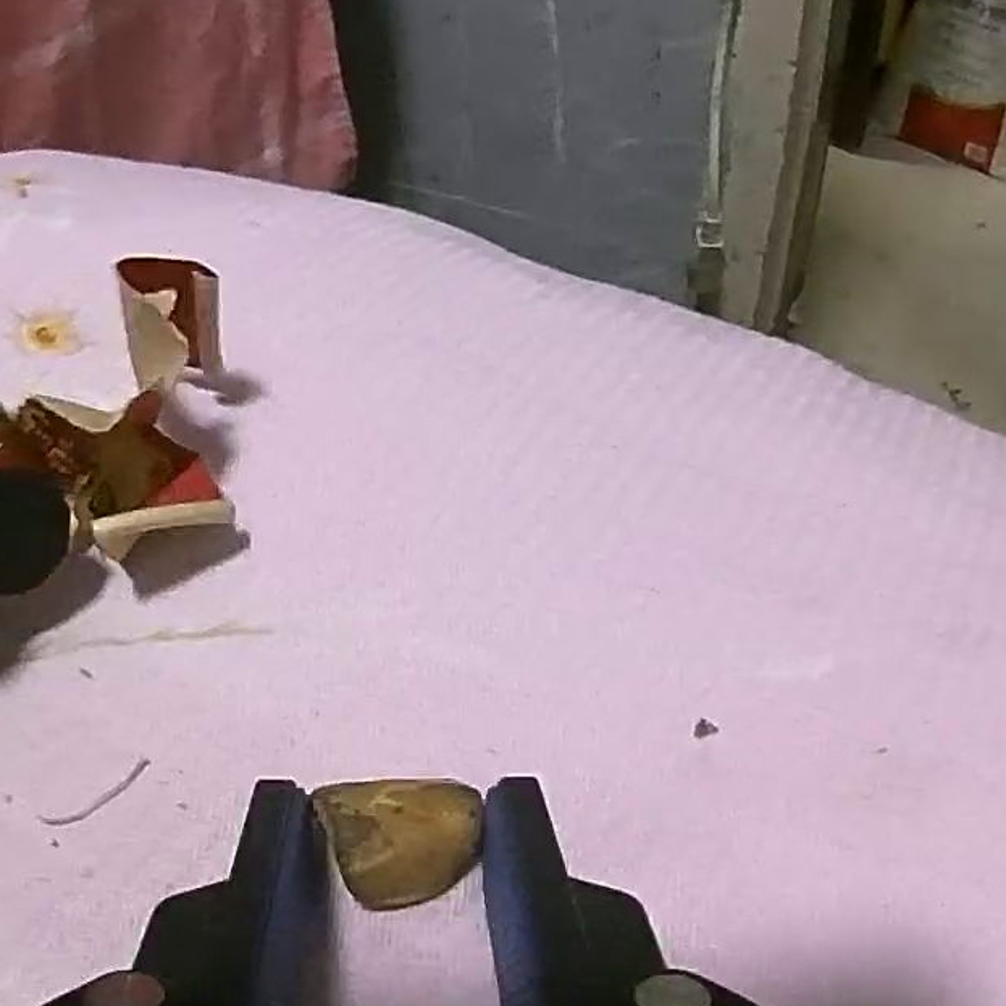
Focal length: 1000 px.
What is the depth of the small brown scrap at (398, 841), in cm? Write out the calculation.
True span ≈ 1.6 cm
Endpoints: (398, 779), (398, 911)
Span in pixels = 911 - 779 = 132 px
Depth = focal length * true span / span in pixels = 1000 * 1.6 / 132 = 12.1 cm
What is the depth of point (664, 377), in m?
0.17
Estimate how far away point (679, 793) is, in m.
0.12
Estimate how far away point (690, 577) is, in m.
0.14
